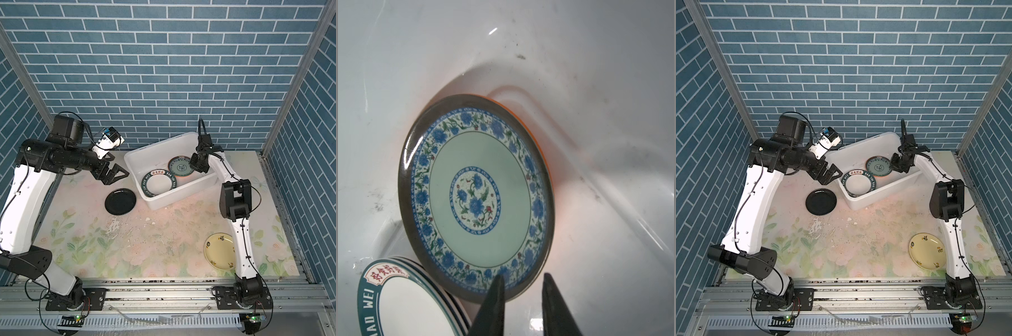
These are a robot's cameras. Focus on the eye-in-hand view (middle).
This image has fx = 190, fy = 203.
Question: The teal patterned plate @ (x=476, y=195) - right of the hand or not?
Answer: no

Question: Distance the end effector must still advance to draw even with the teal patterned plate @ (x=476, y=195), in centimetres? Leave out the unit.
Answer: 5.8

